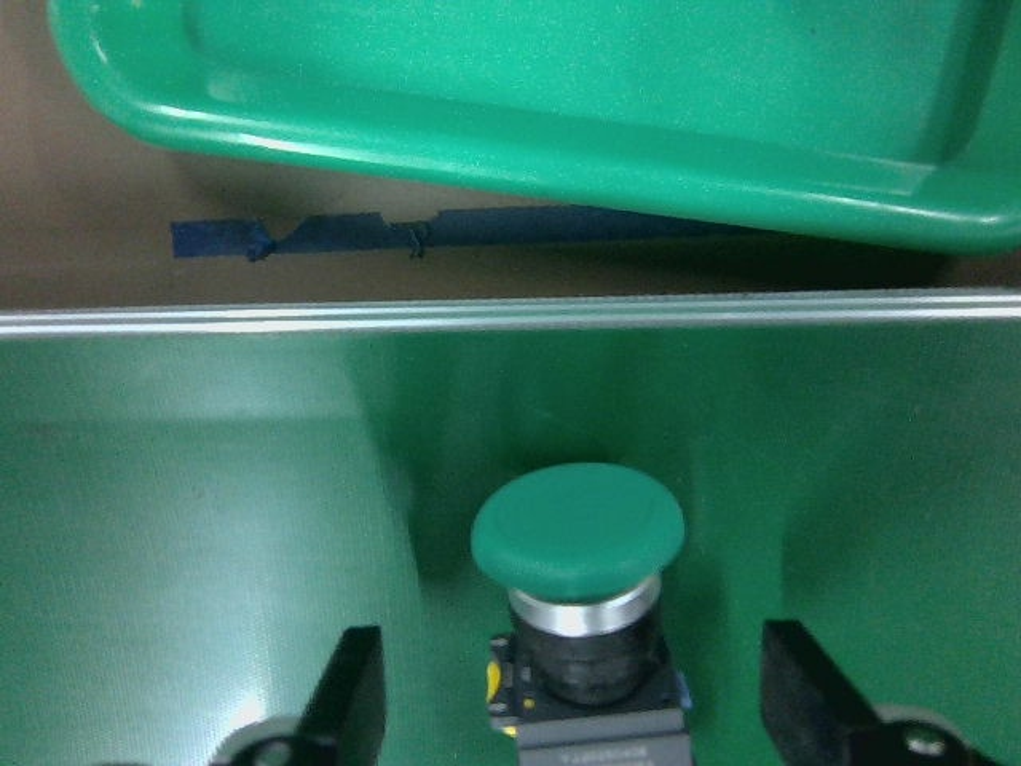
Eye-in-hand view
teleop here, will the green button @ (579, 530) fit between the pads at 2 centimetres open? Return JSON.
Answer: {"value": false}
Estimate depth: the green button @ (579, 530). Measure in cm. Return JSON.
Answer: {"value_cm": 13.7}
